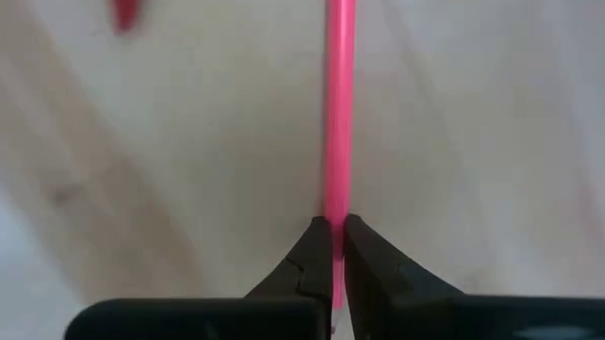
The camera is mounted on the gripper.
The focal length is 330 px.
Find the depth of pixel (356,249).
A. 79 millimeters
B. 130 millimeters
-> A
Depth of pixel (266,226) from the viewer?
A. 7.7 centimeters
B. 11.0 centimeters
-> B
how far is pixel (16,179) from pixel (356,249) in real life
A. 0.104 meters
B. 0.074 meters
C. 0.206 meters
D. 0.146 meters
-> A
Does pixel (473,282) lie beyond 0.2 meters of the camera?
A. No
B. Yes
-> A
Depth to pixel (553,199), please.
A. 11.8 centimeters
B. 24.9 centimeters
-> A
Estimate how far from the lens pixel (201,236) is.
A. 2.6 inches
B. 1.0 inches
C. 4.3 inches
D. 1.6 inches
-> C
